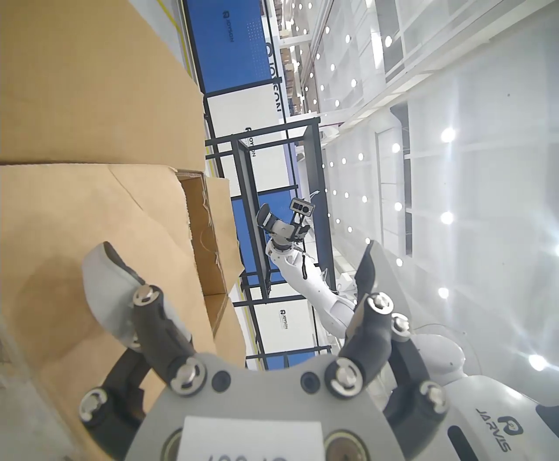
Please report the distance between the lens and the point at (310, 429).
A: 0.05 m B: 0.08 m
A
how about the point at (170, 8), is it farther than 4 m from the camera
A: Yes B: No
B
Which object, the point at (360, 79) or the point at (398, 43), has more distance to the camera?
A: the point at (360, 79) B: the point at (398, 43)
A
What is the direct line distance between the point at (170, 8) and the point at (331, 91)?
A: 3.63 m B: 7.89 m
A
